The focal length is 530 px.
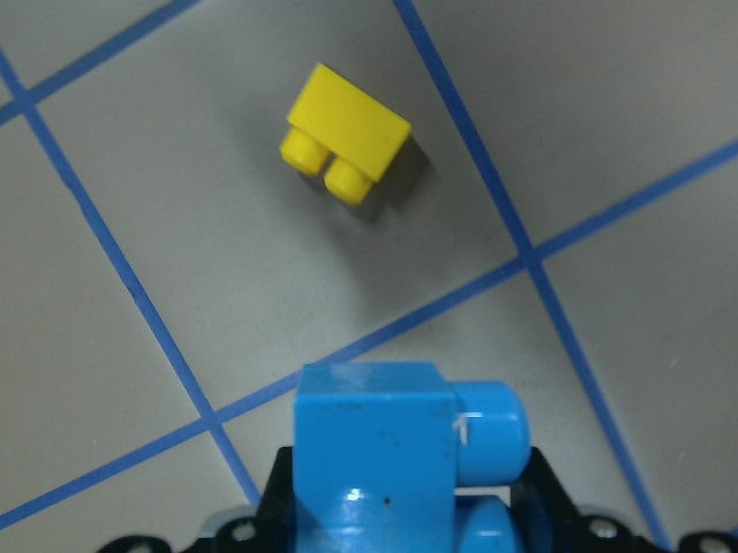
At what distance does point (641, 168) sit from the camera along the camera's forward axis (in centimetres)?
33.4

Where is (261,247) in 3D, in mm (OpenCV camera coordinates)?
(-72, -21, 347)

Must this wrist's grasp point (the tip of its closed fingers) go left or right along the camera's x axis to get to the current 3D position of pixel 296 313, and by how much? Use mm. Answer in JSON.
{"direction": "left", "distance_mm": 62}

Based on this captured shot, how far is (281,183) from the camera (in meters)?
0.341

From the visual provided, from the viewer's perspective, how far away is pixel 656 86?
0.326 m

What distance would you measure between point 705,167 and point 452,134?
0.521ft

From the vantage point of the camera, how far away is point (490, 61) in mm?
327

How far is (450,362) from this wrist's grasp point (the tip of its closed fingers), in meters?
0.199

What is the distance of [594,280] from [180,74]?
0.960 feet

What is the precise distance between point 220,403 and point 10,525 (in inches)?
7.20

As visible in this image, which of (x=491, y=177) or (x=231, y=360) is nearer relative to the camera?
(x=491, y=177)

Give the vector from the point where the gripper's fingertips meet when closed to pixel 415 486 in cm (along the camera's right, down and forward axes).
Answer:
(-0.2, -1.0, -3.8)

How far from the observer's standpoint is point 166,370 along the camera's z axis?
0.361 m

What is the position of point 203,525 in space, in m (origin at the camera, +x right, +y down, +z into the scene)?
(-0.119, 0.174, 0.377)

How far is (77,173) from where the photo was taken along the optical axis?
344 millimetres

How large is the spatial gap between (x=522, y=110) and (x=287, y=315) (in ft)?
0.650

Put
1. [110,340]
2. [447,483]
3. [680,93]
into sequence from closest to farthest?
1. [447,483]
2. [680,93]
3. [110,340]

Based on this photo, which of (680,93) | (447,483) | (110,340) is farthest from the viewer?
(110,340)

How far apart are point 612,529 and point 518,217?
0.831ft

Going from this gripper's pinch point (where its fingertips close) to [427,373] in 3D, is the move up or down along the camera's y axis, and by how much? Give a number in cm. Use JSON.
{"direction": "up", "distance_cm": 3.3}

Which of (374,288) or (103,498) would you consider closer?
(374,288)

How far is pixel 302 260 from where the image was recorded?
0.348 metres

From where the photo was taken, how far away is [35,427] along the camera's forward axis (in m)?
0.370

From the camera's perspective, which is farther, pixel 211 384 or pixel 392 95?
pixel 211 384

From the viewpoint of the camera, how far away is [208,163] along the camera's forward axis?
340 mm

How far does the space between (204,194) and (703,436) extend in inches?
14.45

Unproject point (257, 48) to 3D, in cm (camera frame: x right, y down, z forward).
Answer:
(-7.0, -14.2, 32.9)
